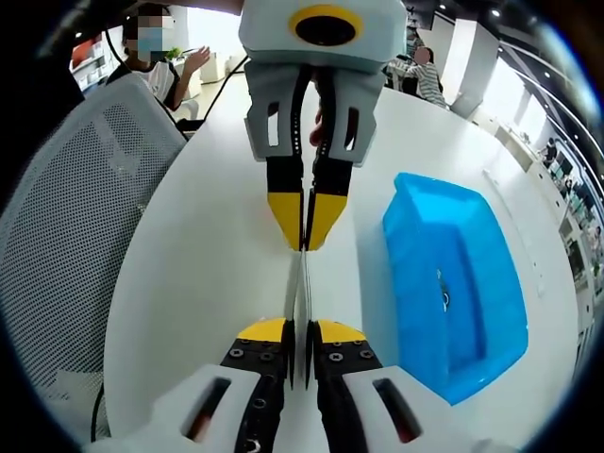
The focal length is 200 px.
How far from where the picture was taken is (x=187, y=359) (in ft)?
0.328

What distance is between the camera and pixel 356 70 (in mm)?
82

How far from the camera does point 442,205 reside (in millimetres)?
160

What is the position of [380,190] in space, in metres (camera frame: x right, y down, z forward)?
(0.085, -0.045, 0.206)

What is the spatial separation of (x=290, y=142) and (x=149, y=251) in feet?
0.507

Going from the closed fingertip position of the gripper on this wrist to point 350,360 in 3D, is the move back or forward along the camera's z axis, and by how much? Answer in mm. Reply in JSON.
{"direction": "back", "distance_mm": 59}

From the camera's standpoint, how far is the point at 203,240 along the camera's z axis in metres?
0.155

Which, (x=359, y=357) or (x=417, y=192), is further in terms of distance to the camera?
(x=417, y=192)

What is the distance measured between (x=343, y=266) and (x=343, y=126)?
0.101 metres

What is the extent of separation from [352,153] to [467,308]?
0.174 metres

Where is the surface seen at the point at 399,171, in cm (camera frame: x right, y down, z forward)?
(12.6, -7.8, 23.2)

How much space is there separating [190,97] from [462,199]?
348.8 centimetres

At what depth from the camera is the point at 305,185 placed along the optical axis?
0.200m

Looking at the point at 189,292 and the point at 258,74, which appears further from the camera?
the point at 189,292

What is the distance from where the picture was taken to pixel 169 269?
0.136m

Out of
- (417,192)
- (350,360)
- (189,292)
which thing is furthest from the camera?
(417,192)

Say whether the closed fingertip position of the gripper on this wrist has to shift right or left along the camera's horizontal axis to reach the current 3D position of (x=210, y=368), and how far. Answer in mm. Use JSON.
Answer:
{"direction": "left", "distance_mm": 37}

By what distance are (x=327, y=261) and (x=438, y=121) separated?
56.3 centimetres

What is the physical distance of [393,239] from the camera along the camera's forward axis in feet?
0.492

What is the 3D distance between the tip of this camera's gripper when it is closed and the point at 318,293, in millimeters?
22

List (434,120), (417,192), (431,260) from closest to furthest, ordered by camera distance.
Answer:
(431,260) < (417,192) < (434,120)

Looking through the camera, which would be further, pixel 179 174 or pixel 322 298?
pixel 179 174

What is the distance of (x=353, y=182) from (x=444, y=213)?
10.5cm

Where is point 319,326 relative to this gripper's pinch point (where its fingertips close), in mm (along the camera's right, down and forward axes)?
(5, -9, -23)

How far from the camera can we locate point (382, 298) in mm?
138

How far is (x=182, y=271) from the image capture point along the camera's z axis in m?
0.137

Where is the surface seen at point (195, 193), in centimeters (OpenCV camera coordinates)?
(-11.2, -3.9, 18.4)
